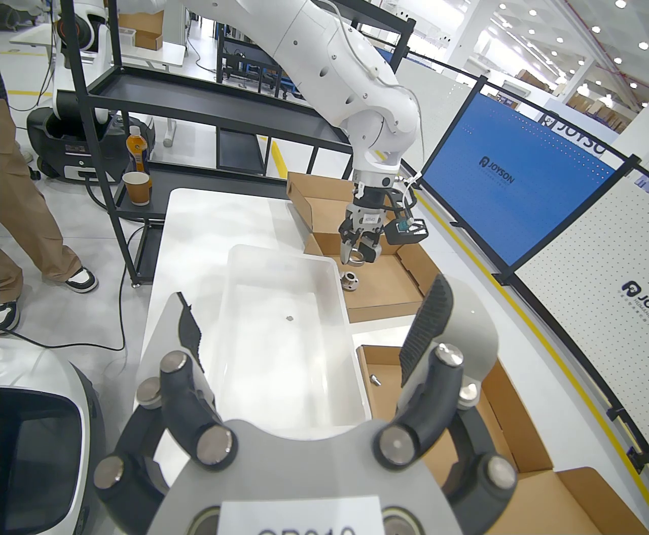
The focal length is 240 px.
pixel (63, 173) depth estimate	114.8 centimeters
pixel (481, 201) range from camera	202.3 centimeters
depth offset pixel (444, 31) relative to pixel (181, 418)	307.5 centimeters
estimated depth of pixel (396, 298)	57.7 centimeters
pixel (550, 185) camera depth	156.8 centimeters
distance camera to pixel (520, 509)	27.8 centimeters
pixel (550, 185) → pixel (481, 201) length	49.8 centimeters
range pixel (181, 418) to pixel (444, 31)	488.0 centimeters
